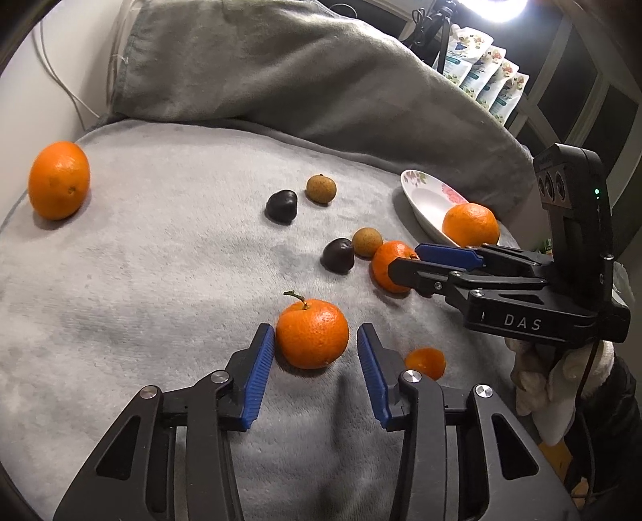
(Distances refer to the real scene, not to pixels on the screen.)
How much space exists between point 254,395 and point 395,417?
47mm

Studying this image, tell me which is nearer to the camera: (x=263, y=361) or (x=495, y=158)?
(x=263, y=361)

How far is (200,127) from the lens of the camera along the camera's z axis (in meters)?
0.26

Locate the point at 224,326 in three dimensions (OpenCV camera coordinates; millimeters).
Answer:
(-49, 32, 122)

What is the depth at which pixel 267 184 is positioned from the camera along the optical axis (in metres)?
0.22

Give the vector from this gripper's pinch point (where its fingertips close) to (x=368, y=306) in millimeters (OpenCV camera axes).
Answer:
(37, -7, 37)

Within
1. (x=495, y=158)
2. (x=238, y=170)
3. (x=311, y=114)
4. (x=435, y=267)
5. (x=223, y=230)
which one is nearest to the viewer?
(x=435, y=267)

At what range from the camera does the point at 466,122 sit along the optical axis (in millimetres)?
306

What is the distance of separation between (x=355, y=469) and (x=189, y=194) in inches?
8.70

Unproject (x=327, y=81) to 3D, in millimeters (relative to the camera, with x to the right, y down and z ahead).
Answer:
(14, -240, 253)

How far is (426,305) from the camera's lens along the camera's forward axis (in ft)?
0.62

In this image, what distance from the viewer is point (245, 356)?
0.295 feet

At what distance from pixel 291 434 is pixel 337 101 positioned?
1.197 ft

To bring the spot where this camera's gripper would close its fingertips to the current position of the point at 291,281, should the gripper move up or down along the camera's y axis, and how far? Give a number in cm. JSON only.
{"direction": "up", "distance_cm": 2.5}

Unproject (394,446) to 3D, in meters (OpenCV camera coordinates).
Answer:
(0.043, 0.100, 0.105)

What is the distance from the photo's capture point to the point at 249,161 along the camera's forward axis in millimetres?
240

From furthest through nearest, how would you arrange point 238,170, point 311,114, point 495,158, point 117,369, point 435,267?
1. point 495,158
2. point 311,114
3. point 238,170
4. point 435,267
5. point 117,369

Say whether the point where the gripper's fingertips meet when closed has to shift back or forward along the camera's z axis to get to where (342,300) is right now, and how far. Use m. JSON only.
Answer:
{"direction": "forward", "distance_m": 0.033}

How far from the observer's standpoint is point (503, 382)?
15.8cm

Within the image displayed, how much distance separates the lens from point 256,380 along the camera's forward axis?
80 mm

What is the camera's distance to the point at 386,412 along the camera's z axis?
6.5cm

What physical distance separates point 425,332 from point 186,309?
0.16 metres

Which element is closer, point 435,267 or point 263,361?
point 263,361

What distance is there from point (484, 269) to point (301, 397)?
0.17 m

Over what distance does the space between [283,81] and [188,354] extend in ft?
1.00

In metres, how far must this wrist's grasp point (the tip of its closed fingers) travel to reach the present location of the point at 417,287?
0.07
